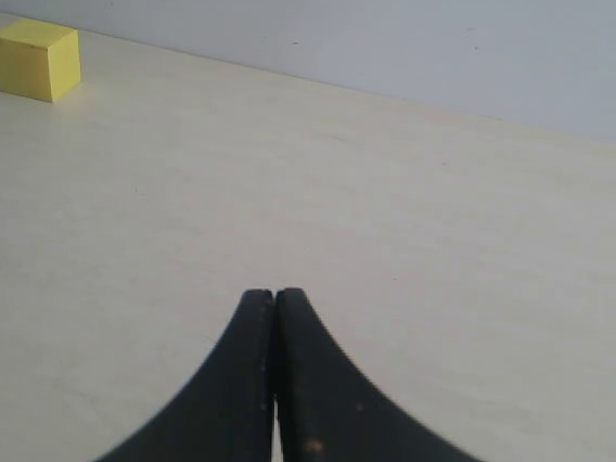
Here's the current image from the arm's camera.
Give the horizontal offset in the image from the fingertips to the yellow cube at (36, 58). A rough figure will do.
Maybe 20 cm left.
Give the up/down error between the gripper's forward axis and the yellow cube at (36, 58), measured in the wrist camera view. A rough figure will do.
1 cm up.
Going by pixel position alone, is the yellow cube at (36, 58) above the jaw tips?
Yes.
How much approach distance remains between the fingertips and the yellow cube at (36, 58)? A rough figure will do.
Around 38 cm forward.
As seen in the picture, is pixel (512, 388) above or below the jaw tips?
In the picture, pixel (512, 388) is below the jaw tips.
